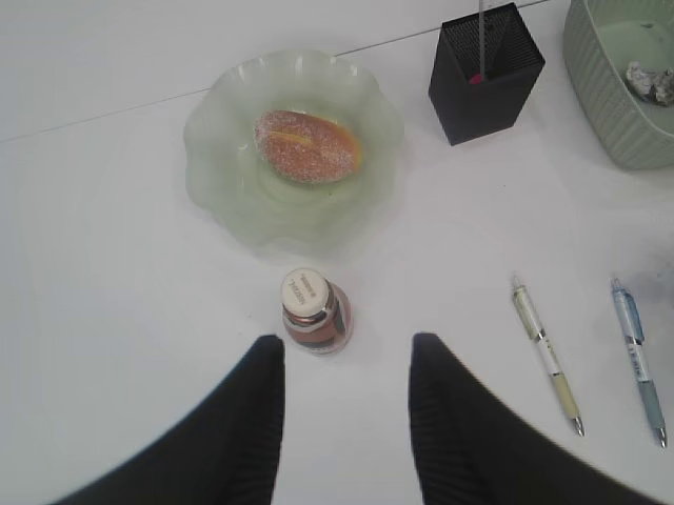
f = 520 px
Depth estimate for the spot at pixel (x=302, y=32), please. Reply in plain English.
It's 616 mm away.
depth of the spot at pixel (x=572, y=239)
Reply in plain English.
It's about 516 mm away.
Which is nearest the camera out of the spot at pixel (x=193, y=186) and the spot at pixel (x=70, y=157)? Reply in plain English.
The spot at pixel (x=193, y=186).
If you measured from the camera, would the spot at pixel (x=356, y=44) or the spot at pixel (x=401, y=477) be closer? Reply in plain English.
The spot at pixel (x=401, y=477) is nearer.
